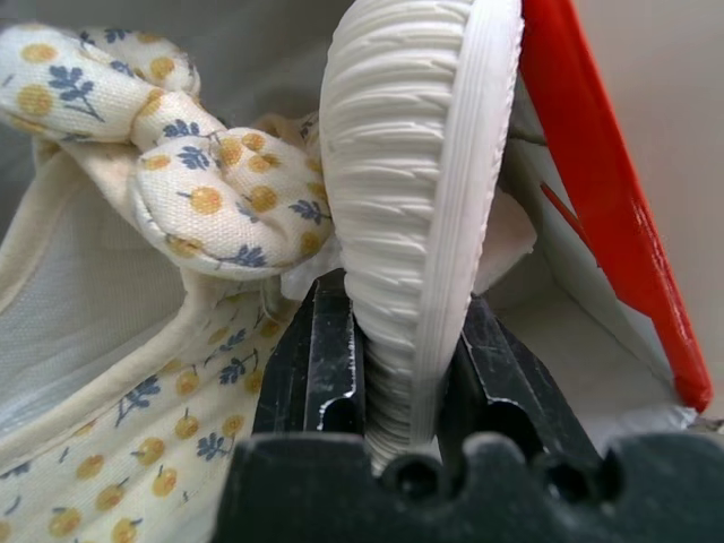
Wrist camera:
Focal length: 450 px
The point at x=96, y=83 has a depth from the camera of 8.6 cm.
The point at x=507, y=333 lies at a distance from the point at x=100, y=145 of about 8.9 cm.
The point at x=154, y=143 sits 9.1 cm from the camera.
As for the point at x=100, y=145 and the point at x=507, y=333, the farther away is the point at x=100, y=145.
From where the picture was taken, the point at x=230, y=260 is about 8.1 cm away.
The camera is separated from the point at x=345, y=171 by 6.6 cm.
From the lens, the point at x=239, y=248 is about 8.1 cm away.
